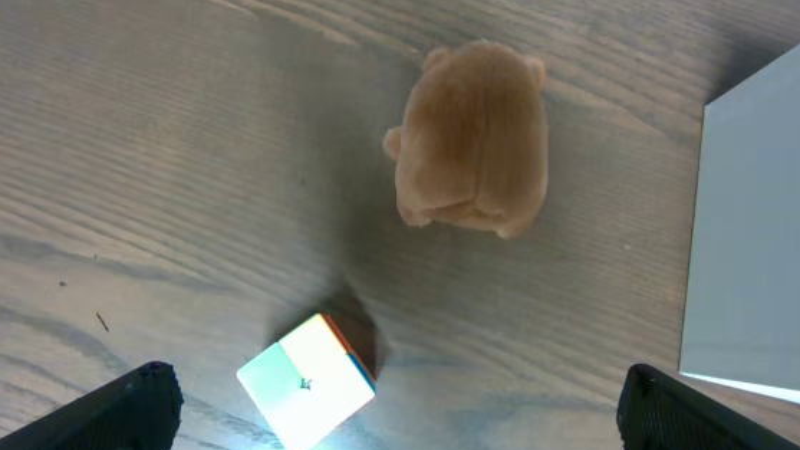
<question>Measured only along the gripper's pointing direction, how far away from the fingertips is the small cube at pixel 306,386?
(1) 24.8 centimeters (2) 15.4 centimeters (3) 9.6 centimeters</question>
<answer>(3)</answer>
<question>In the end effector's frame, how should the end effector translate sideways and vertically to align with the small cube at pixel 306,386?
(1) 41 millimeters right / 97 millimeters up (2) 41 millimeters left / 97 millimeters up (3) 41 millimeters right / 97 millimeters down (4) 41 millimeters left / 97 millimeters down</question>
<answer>(4)</answer>
